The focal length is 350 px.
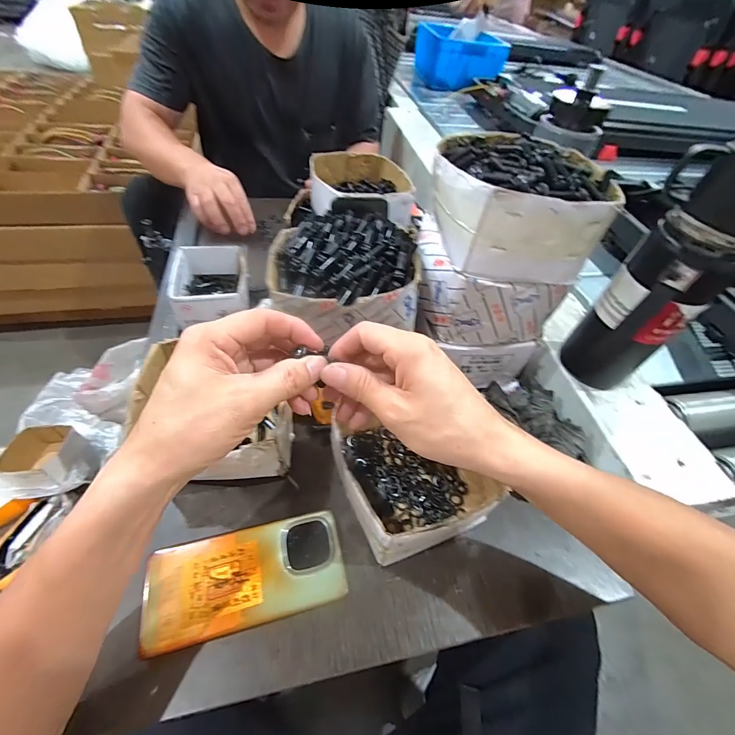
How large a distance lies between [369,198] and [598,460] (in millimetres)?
428

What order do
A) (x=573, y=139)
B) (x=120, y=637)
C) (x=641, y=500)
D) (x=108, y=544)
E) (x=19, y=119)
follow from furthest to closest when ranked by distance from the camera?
(x=19, y=119)
(x=573, y=139)
(x=120, y=637)
(x=641, y=500)
(x=108, y=544)

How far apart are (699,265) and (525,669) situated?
1.577ft

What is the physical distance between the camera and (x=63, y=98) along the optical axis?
1329 millimetres

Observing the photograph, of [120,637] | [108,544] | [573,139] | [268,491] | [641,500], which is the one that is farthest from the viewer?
[573,139]

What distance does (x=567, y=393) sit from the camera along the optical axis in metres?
0.41

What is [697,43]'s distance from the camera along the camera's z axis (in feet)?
4.91

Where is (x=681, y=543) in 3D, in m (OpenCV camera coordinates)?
(0.184, 0.103, 0.206)

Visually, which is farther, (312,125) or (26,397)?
(26,397)

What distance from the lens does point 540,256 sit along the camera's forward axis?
1.029 ft

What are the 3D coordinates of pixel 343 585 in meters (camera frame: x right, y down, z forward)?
(-0.021, 0.191, 0.307)

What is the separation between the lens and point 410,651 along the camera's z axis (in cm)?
28.6

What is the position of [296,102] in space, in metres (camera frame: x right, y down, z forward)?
(-0.165, -0.616, 0.816)

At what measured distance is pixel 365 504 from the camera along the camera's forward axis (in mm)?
282

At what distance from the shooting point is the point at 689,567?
20.2cm

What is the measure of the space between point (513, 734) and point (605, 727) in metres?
0.62

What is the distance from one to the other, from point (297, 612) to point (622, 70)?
99.80 inches

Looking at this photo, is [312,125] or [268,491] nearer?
[268,491]

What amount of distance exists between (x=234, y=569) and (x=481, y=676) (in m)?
0.36

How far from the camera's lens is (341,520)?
35.0cm

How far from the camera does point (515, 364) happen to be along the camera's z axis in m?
0.43

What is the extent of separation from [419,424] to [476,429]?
35 mm

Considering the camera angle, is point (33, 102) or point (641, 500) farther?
point (33, 102)
